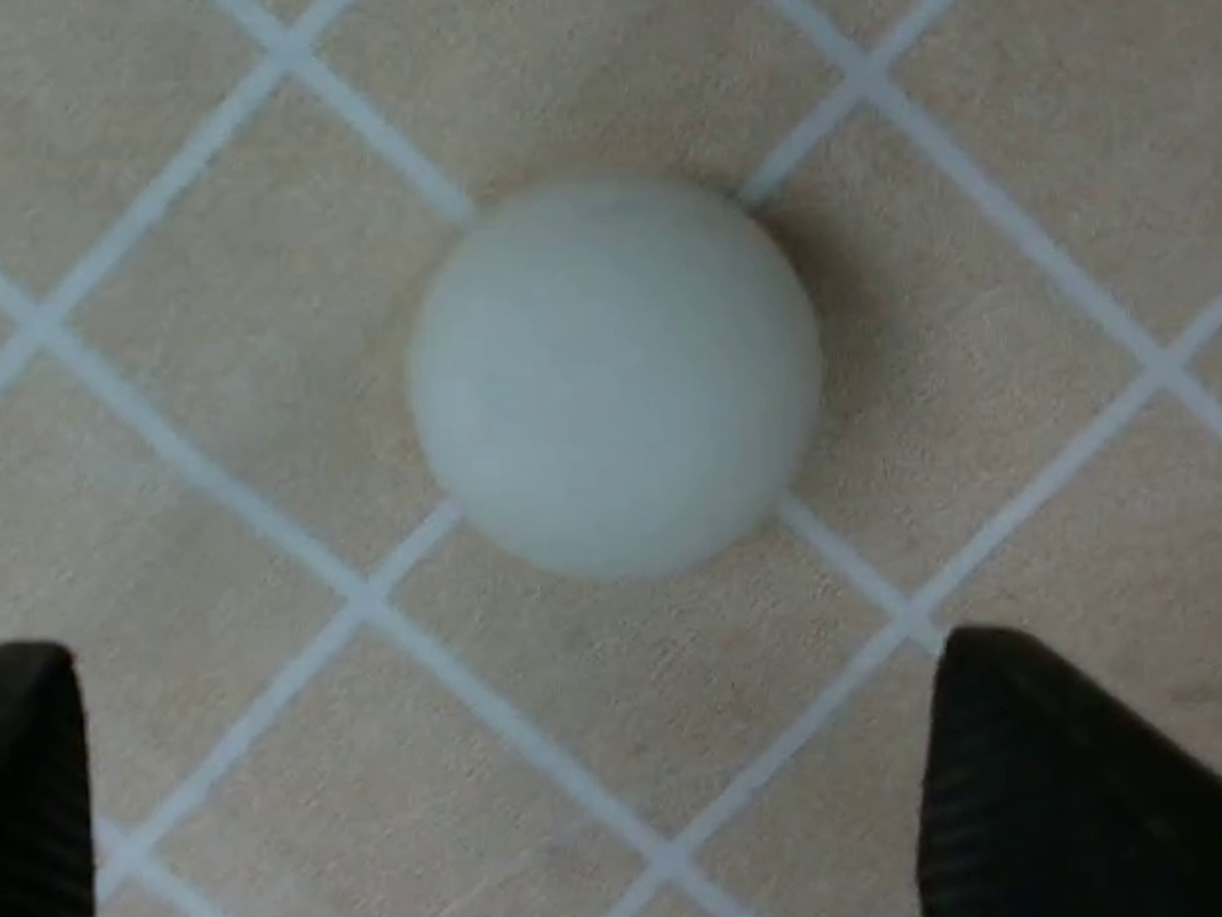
[request] Would the white table tennis ball go between two walls 7 cm apart?
[reply] yes
[request] From where this photo was taken, how far away is the white table tennis ball? A rough figure will do.
[reply] ~16 cm
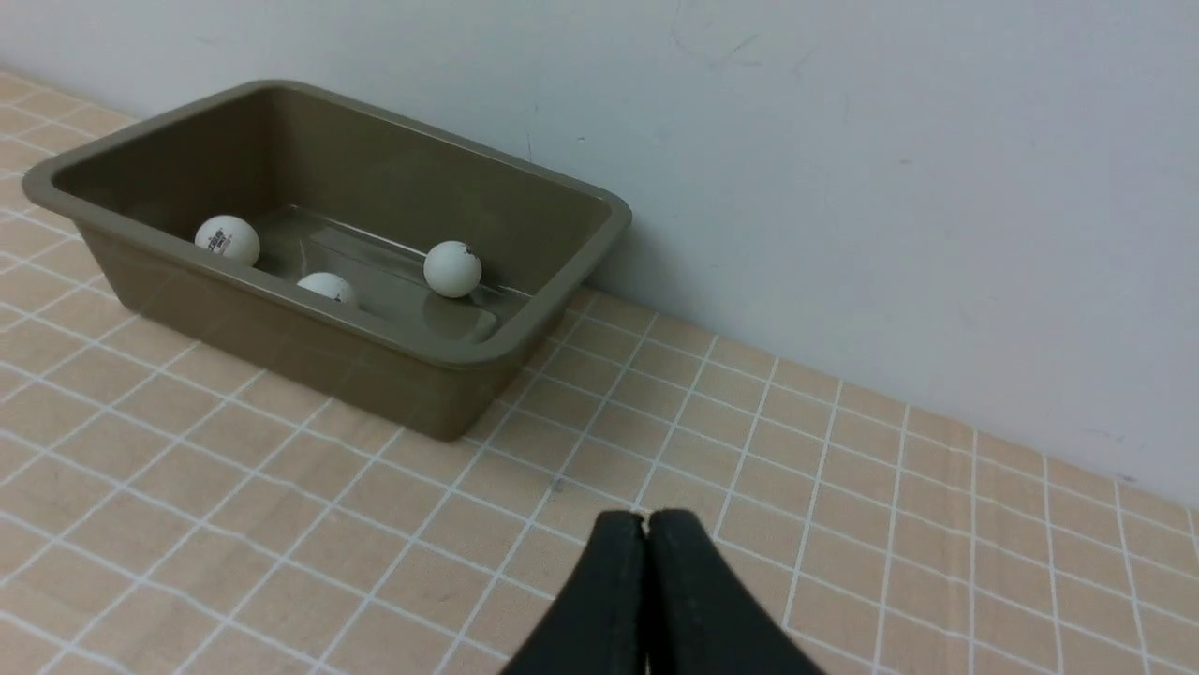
[request] From where this photo was taken, how far away is the white table tennis ball at (451, 261)? A rough figure will do.
[reply] ~59 cm
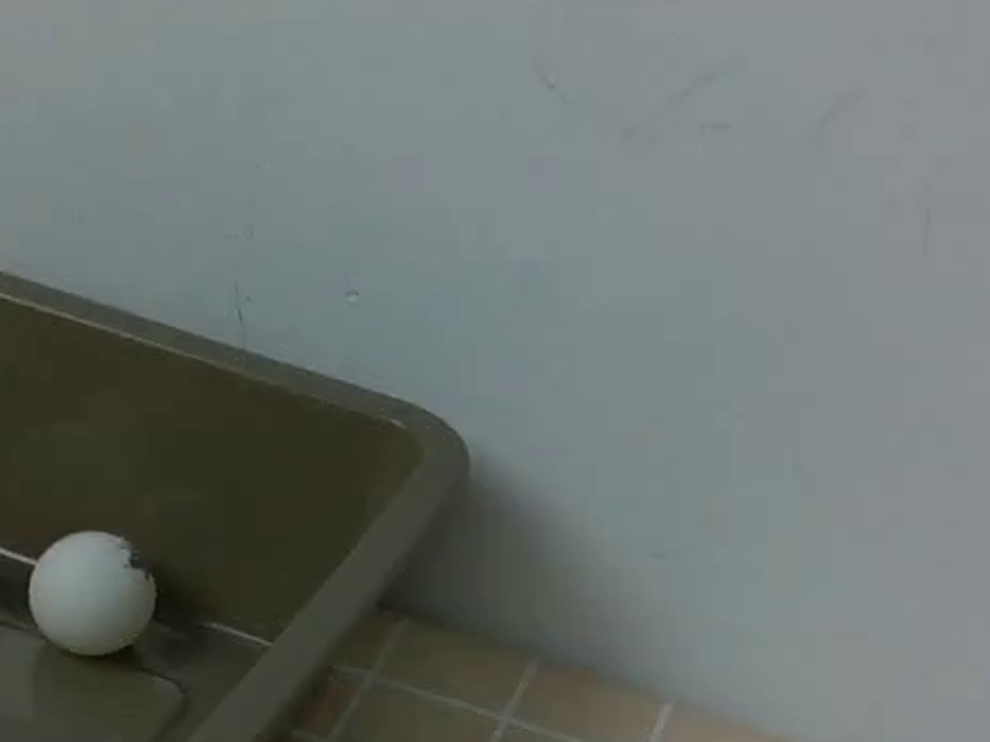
[request] From where this photo was taken, how far away is the white table tennis ball at (96, 590)? A rough figure will do.
[reply] ~61 cm
